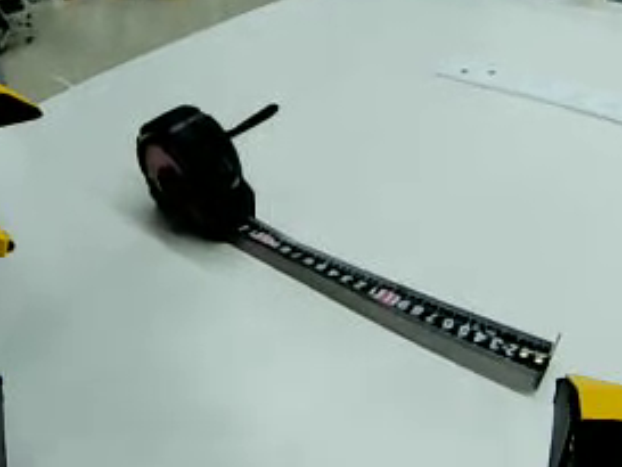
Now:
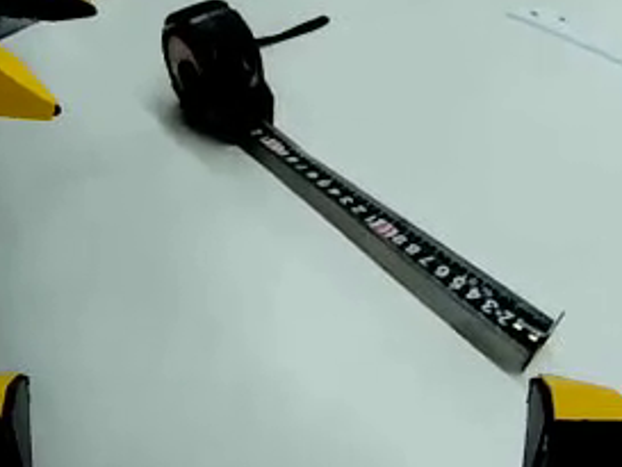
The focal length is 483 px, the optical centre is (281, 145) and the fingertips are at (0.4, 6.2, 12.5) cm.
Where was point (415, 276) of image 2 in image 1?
[424, 332]
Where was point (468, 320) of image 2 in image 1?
[477, 359]
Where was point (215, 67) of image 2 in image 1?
[197, 171]
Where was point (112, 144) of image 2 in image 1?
[101, 257]
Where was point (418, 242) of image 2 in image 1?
[420, 303]
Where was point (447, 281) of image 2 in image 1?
[455, 331]
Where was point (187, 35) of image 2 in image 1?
[168, 143]
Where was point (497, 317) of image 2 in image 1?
[505, 351]
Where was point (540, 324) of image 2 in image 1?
[542, 348]
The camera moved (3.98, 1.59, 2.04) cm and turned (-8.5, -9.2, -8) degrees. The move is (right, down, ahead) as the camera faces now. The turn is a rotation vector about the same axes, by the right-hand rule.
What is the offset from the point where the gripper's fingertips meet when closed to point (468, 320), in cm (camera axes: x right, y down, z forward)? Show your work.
Same point in image 1: (477, 359)
Lens distortion: too large to triangulate
Estimated depth ≈ 19.8 cm
Right of the camera ≈ 8.5 cm
Down from the camera ≈ 7.9 cm
Offset = (right, down, depth) - fingertips = (8.5, 7.9, 19.8) - (0.4, 6.2, 12.5) = (8.1, 1.7, 7.3) cm
Between the fingers? no
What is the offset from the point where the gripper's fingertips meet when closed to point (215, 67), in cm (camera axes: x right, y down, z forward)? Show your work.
Same point in image 1: (197, 171)
Lens distortion: small
With the camera's turn undone = (197, 171) rotated by (8.5, 9.2, 8) degrees = (277, 93)
Parallax in x = 277 - 215 = 62 px
Pixels from centre = 277 - 281 = -4 px
Depth = (focal length × move right - pixels from centre × move ahead) / parallax = (483 × 3.98 - (-4) × 2.04) / 62 = (1922.34 - (-8.16)) / 62 = 1930.5 / 62 = 31.1 cm
Right of the camera ≈ -4.4 cm
Down from the camera ≈ -5.1 cm
Offset = (right, down, depth) - fingertips = (-4.4, -5.1, 31.1) - (0.4, 6.2, 12.5) = (-4.8, -11.3, 18.6) cm
Between the fingers? no
